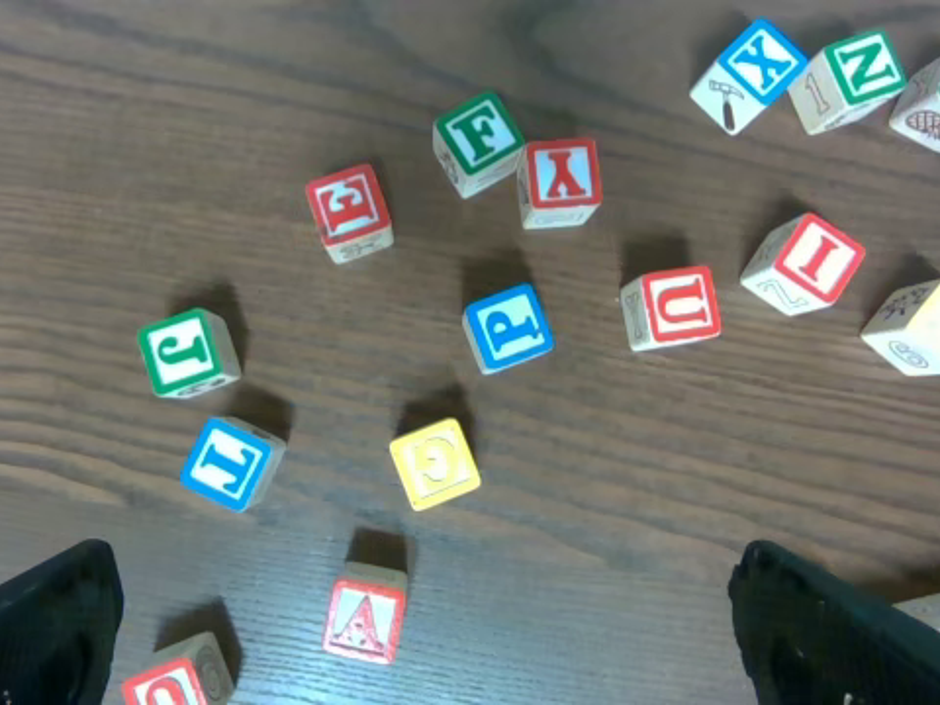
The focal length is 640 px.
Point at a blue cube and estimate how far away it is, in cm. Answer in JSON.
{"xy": [508, 326], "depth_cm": 26.6}
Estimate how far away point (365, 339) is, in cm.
29.6
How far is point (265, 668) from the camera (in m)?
0.28
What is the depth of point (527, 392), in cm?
29.4
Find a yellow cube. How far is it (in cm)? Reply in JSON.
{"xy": [431, 465], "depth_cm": 26.1}
